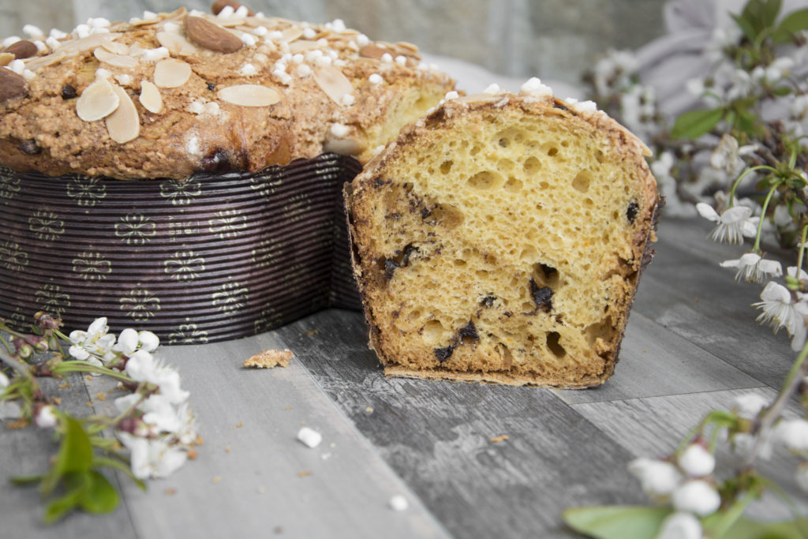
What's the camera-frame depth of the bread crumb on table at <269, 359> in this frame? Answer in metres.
0.401 m, roughly.
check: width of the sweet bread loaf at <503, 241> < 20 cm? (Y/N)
Y
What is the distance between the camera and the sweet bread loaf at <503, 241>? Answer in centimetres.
38.3 cm, roughly.
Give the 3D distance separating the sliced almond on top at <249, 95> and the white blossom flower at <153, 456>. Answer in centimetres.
I'd say 13.8 cm.
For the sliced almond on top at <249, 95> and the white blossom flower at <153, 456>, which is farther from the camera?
Looks like the sliced almond on top.
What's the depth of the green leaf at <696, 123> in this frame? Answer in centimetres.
The depth is 51.7 cm.
